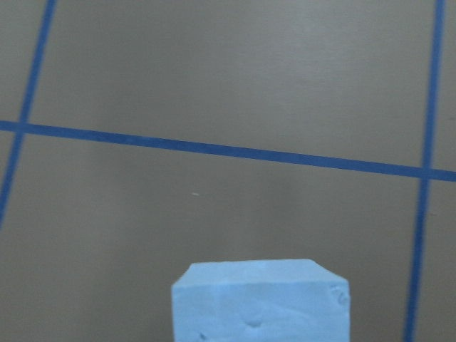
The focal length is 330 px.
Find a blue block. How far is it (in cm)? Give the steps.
Location: (258, 301)
Endpoints: (172, 300), (349, 300)
Span in pixels = 349 - 172 = 177 px
Real span: about 6.5 cm
Distance = focal length * real span / span in pixels = 330 * 6.5 / 177 = 12.1 cm
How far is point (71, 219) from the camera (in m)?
0.310
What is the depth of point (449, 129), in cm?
32.3
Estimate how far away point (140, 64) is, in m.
0.330
